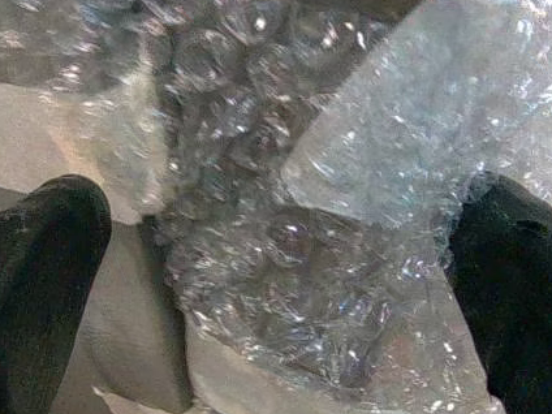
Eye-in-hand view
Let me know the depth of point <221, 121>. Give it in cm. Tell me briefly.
The camera depth at point <221, 121> is 10.6 centimeters.
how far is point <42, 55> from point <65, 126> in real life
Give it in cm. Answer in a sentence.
The actual distance between point <65, 126> and point <42, 55> is close to 1.8 centimeters.
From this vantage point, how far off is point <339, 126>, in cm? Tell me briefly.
The z-distance from the camera to point <339, 126> is 9.2 centimeters.
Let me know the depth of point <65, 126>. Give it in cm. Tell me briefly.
The camera depth at point <65, 126> is 12.1 centimeters.
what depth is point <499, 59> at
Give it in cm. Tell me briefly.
Point <499, 59> is at a depth of 8.7 centimeters.
